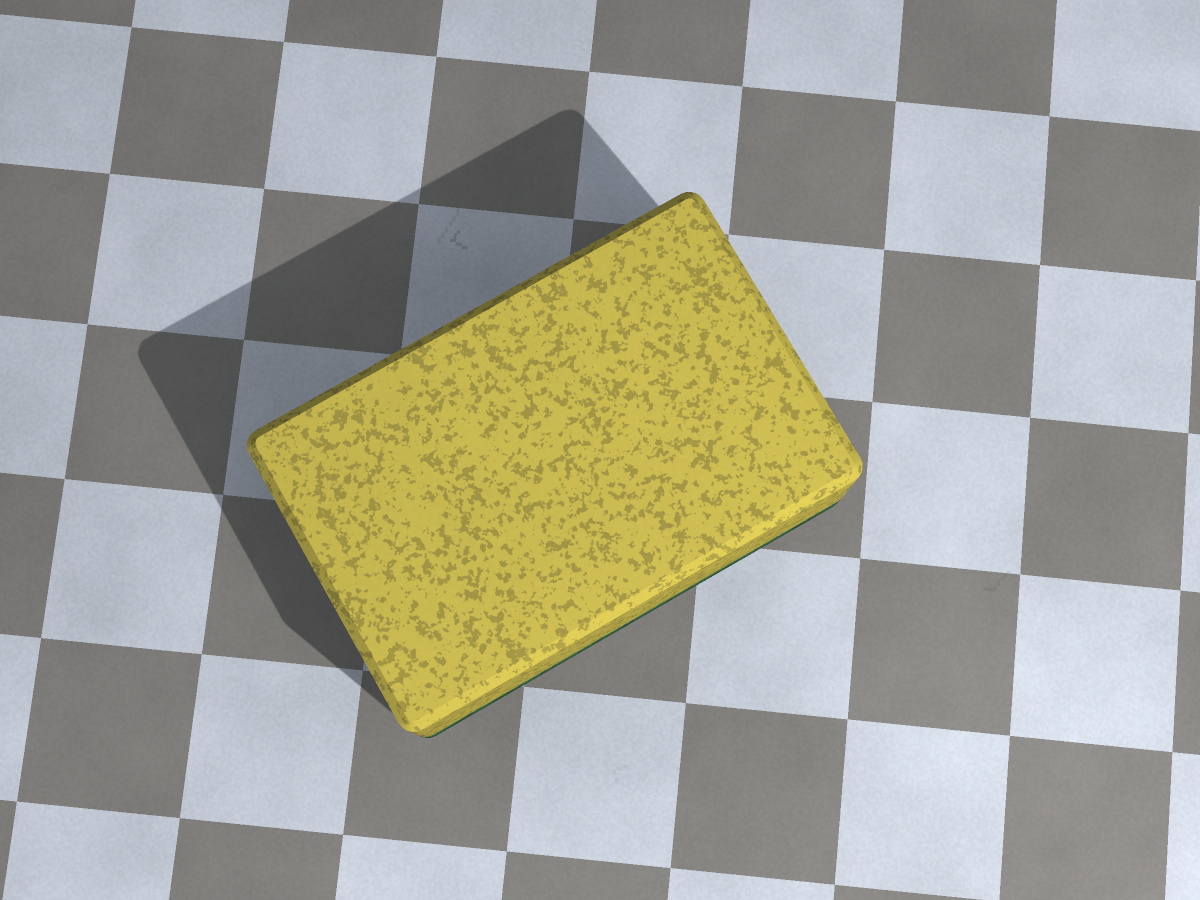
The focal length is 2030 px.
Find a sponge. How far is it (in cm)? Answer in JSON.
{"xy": [555, 464], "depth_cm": 39.7}
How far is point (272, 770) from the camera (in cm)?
42.4
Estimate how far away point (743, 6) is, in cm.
45.4
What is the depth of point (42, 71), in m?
0.450
